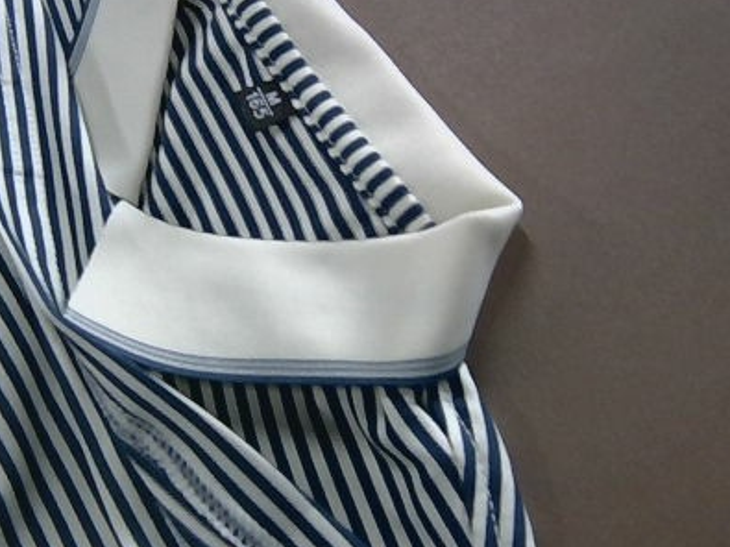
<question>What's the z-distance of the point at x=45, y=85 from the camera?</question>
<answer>27.0 cm</answer>
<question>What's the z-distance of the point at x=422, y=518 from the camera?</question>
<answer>20.6 cm</answer>
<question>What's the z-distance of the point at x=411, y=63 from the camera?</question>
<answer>25.1 cm</answer>
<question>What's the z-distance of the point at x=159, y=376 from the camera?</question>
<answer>22.5 cm</answer>
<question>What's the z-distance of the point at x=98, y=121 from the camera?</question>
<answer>26.8 cm</answer>
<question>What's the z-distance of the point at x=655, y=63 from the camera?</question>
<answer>23.1 cm</answer>
